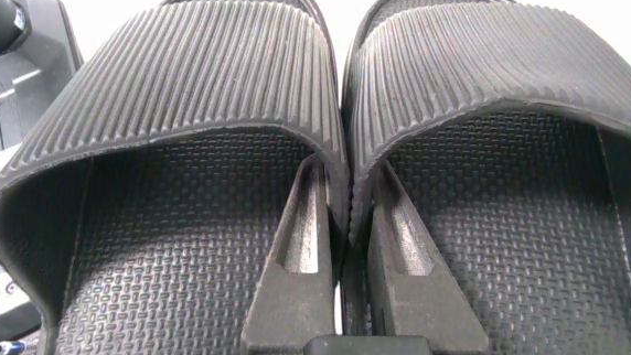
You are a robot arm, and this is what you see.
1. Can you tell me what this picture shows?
It is a close-up of a pair of black slippers with ribbed straps and textured footbeds, with a gripper's two fingers reaching in where they meet.
2. Can you tell if the spot at pixel (521, 183) is more than 0.3 m away from the camera? Reply YES or NO.
NO.
3. What's the distance between the black slippers @ (188, 150) and the spot at pixel (152, 210)? Reply in plain English.
Roughly 0.022 m.
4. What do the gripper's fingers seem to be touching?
The inner sides of two black slippers
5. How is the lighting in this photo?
Bright, with a washed-out white background
6. How far into the scene is the black slippers @ (188, 150), counting from the camera? Reply in plain English.
I'd estimate 0.119 m.
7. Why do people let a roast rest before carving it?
Resting helps the meat hold on to its juices when it is cut.
